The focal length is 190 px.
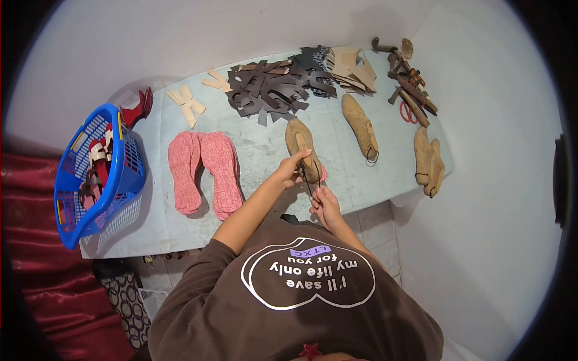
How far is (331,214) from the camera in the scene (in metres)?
0.432

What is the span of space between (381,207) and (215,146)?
1.262 m

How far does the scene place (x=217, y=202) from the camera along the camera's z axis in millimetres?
508

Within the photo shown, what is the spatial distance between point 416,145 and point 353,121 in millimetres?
300

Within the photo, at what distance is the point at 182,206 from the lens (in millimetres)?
495

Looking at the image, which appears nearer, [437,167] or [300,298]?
[300,298]

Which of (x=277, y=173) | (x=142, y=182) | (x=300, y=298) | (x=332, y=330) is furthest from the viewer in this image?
(x=142, y=182)

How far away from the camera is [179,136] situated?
1.739 ft

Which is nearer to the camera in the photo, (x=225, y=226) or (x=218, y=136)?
(x=225, y=226)

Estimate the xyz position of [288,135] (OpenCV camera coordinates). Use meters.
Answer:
(0.015, -0.141, 0.560)

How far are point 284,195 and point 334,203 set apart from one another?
0.583ft

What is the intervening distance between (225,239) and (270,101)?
1.528 feet

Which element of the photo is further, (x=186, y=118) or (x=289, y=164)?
(x=186, y=118)

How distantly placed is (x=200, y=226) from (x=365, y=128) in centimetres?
62.6

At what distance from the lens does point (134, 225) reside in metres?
0.535

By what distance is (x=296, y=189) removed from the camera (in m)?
0.578

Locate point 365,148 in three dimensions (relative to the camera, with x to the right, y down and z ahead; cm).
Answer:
(27.3, -11.1, 57.4)

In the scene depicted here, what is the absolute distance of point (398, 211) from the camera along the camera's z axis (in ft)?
4.033

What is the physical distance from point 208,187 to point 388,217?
4.384 feet

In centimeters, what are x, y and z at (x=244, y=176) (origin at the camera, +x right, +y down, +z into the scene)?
(-12.6, -1.4, 57.9)

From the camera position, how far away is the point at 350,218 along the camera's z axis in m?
1.300

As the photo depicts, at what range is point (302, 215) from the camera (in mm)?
562

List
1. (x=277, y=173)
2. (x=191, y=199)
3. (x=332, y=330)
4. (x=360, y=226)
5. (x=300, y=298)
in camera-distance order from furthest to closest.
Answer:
(x=360, y=226) → (x=191, y=199) → (x=277, y=173) → (x=300, y=298) → (x=332, y=330)
